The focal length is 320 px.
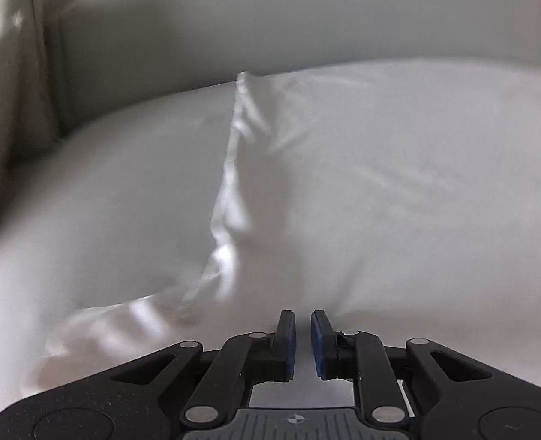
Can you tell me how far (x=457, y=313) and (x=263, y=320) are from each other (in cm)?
10.4

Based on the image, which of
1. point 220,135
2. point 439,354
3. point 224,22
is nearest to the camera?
point 439,354

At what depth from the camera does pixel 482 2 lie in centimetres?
28.8

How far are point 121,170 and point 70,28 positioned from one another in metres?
0.419

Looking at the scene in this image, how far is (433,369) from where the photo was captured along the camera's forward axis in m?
0.070

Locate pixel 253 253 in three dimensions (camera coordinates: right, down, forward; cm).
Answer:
(-1.1, 2.1, 19.9)

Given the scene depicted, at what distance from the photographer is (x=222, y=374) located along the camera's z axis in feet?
0.245

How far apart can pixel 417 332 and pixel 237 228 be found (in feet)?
0.433

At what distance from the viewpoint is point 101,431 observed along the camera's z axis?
0.158 ft

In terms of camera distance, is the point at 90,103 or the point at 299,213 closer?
the point at 299,213

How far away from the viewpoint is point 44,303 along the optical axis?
0.209m

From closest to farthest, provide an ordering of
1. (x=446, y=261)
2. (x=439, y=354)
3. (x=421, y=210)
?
(x=439, y=354), (x=446, y=261), (x=421, y=210)

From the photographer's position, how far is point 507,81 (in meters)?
0.289

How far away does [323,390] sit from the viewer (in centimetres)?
12.9

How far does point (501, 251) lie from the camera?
0.160m

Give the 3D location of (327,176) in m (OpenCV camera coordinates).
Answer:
(0.042, -0.033, 0.236)

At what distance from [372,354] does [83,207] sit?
0.306 meters

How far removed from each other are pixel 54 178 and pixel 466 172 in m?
0.473

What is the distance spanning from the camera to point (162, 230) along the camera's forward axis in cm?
23.4

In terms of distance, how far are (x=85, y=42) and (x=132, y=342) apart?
1.851 feet

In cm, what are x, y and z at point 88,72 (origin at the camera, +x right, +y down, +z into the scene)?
(-33.9, -27.6, 47.7)

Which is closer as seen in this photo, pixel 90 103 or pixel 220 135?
pixel 220 135

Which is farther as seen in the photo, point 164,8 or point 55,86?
point 55,86
